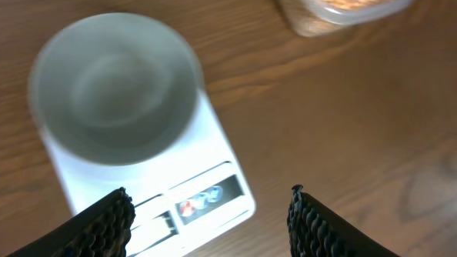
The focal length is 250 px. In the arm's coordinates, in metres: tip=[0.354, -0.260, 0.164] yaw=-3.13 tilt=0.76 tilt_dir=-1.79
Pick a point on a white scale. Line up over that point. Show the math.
White scale: pixel (182, 219)
Where the gripper would land: (177, 196)
Gap right in the picture ≈ 0.006 m
Gap up in the picture ≈ -0.022 m
Picture right, in the arm's axes = (cos(yaw), sin(yaw)) = (cos(-3.13), sin(-3.13)) = (-1.000, -0.012)
Picture up, in the arm's axes = (-sin(yaw), cos(yaw)) = (0.012, -1.000)
Move = gap right × picture right + gap up × picture up = 0.006 × (-1.000, -0.012) + (-0.022) × (0.012, -1.000) = (-0.006, 0.022) m
New position = tip + move = (0.354, -0.260) + (-0.006, 0.022) = (0.348, -0.238) m
Length of the move = √((-0.006)² + 0.022²) = 0.023 m
Lined up to begin with (within 0.02 m)? 0.023 ≥ 0.02, so no
